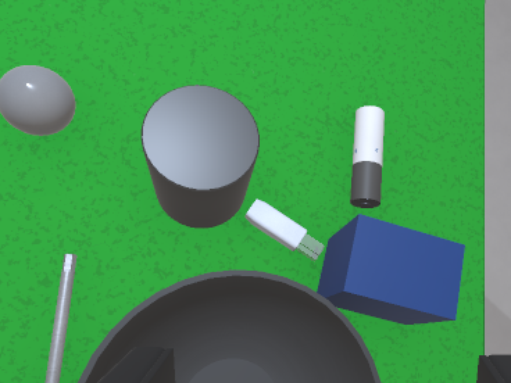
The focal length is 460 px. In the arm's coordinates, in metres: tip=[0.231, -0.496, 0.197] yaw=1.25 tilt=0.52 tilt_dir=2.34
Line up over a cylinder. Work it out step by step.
Cylinder: at (200, 153)
Where the gripper would land: (252, 356)
Error right in the image: about -0.039 m
Error up in the image: about 0.099 m
Image right, in the arm's axes = (cos(yaw), sin(yaw)) = (cos(1.25), sin(1.25)) = (0.315, 0.949)
Image up, in the arm's axes = (-sin(yaw), cos(yaw)) = (-0.949, 0.315)
Move = error right * image right + error up * image up = -0.039 * (0.315, 0.949) + 0.099 * (-0.949, 0.315) = (-0.106, -0.006) m
Goal = tip + move = (0.231, -0.496) + (-0.106, -0.006) = (0.125, -0.502) m
Length of the move = sqrt((-0.106)^2 + (-0.006)^2) = 0.106 m
Already lined up (within 0.02 m)? 0.106 >= 0.02, so no
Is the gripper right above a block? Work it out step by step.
Block: at (392, 272)
Where the gripper would land: (252, 356)
Error right in the image: about 0.067 m
Error up in the image: about 0.046 m
Image right, in the arm's axes = (cos(yaw), sin(yaw)) = (cos(1.25), sin(1.25)) = (0.315, 0.949)
Image up, in the arm's axes = (-sin(yaw), cos(yaw)) = (-0.949, 0.315)
Move = error right * image right + error up * image up = 0.067 * (0.315, 0.949) + 0.046 * (-0.949, 0.315) = (-0.023, 0.078) m
Goal = tip + move = (0.231, -0.496) + (-0.023, 0.078) = (0.208, -0.418) m
Length of the move = sqrt((-0.023)^2 + 0.078^2) = 0.081 m
Lined up (within 0.02 m)? 0.081 >= 0.02, so no
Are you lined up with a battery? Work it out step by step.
Battery: at (367, 157)
Where the gripper would land: (252, 356)
Error right in the image: about 0.068 m
Error up in the image: about 0.133 m
Image right, in the arm's axes = (cos(yaw), sin(yaw)) = (cos(1.25), sin(1.25)) = (0.315, 0.949)
Image up, in the arm's axes = (-sin(yaw), cos(yaw)) = (-0.949, 0.315)
Move = error right * image right + error up * image up = 0.068 * (0.315, 0.949) + 0.133 * (-0.949, 0.315) = (-0.105, 0.106) m
Goal = tip + move = (0.231, -0.496) + (-0.105, 0.106) = (0.126, -0.390) m
Length of the move = sqrt((-0.105)^2 + 0.106^2) = 0.149 m
Lined up (within 0.02 m)? 0.149 >= 0.02, so no
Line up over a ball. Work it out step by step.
Ball: at (35, 100)
Where the gripper would land: (252, 356)
Error right in the image: about -0.130 m
Error up in the image: about 0.135 m
Image right, in the arm's axes = (cos(yaw), sin(yaw)) = (cos(1.25), sin(1.25)) = (0.315, 0.949)
Image up, in the arm's axes = (-sin(yaw), cos(yaw)) = (-0.949, 0.315)
Move = error right * image right + error up * image up = -0.130 * (0.315, 0.949) + 0.135 * (-0.949, 0.315) = (-0.169, -0.081) m
Goal = tip + move = (0.231, -0.496) + (-0.169, -0.081) = (0.062, -0.577) m
Length of the move = sqrt((-0.169)^2 + (-0.081)^2) = 0.187 m
Already lined up (within 0.02 m)? 0.187 >= 0.02, so no
